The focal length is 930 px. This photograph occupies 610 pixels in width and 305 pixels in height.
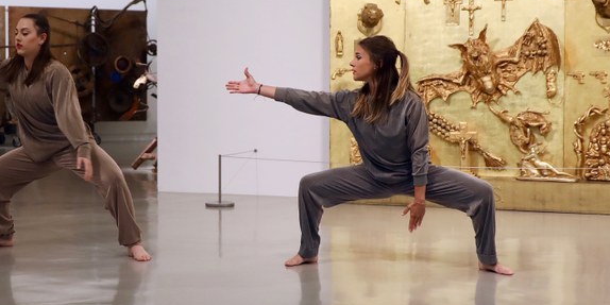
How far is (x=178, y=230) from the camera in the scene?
616 cm

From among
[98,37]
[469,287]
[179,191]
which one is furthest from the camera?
[98,37]

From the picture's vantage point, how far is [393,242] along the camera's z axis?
572 centimetres

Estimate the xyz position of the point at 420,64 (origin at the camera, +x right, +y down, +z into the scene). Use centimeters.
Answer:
(91, -70, 738)

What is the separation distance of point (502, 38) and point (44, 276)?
4063 mm

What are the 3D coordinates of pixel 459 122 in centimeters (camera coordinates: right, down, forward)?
(119, -23, 728)

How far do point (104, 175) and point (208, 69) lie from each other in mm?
3134

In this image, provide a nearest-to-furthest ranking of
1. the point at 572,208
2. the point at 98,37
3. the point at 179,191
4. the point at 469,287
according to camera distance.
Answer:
the point at 469,287, the point at 572,208, the point at 179,191, the point at 98,37

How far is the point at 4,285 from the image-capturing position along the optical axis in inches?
174

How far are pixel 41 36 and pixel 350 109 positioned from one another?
1.80 m

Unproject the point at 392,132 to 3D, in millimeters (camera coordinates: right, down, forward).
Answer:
(448, -105, 4821)

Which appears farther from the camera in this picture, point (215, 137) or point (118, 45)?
point (118, 45)

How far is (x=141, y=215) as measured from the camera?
6.85 meters

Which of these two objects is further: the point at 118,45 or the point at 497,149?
the point at 118,45

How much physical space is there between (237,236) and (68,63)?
932 centimetres

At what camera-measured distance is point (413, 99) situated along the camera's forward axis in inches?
189

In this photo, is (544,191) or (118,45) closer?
(544,191)

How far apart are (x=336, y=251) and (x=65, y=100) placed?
5.76ft

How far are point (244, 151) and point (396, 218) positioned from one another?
1.80 metres

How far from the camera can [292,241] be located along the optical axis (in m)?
5.76

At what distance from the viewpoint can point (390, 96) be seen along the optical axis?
4.81 meters

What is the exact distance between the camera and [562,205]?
22.8ft

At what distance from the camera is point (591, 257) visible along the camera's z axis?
17.2 ft
